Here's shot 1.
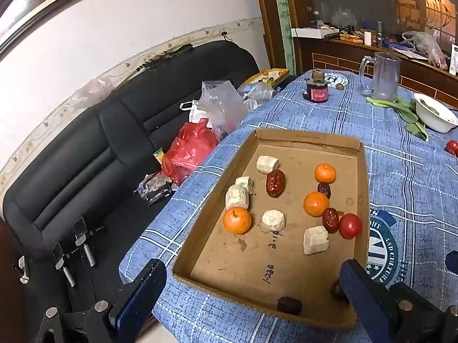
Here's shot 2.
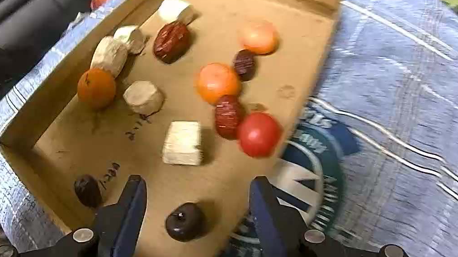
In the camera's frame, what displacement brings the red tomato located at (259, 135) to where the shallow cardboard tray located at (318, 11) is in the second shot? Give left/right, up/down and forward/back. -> 0.086 m to the right, 0.120 m up, 0.078 m forward.
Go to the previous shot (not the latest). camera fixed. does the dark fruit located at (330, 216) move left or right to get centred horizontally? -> Left.
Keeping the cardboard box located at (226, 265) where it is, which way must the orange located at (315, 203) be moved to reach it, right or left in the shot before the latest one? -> Left.
